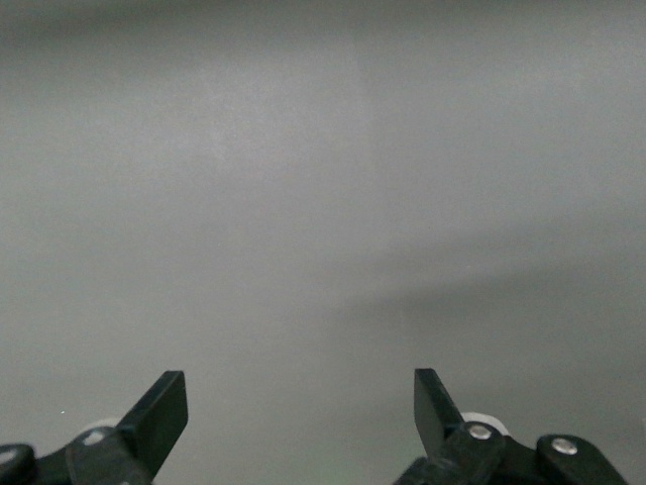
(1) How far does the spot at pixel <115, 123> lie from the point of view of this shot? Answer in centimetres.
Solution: 54.5 cm.
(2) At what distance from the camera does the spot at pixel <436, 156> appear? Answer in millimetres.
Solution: 549 mm.
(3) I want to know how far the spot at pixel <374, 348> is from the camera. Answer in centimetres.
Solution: 60.2 cm.
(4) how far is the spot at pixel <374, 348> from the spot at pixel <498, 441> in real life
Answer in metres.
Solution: 0.512 m.
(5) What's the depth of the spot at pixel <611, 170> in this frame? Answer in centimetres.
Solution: 55.0 cm.
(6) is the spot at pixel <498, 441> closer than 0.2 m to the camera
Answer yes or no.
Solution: Yes.
